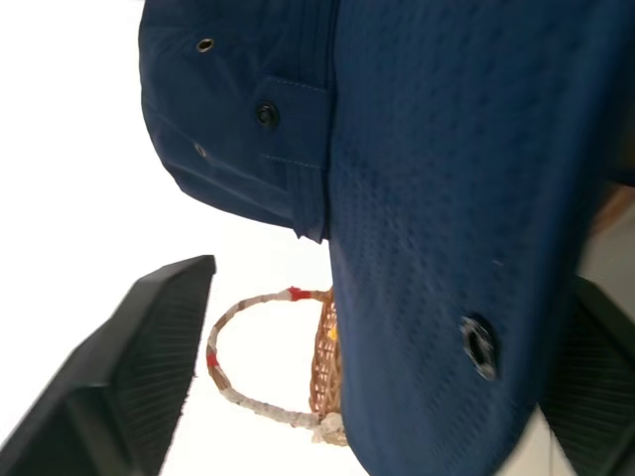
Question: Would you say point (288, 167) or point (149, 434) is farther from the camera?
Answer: point (288, 167)

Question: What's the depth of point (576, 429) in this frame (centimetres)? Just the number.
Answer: 7.2

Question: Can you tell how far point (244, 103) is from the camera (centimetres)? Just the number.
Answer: 14.4

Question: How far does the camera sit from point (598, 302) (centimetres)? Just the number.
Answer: 7.3

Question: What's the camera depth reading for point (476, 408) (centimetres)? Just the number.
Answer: 7.3

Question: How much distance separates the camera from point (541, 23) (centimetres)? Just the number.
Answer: 5.3

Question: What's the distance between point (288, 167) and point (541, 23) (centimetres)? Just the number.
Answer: 10.8

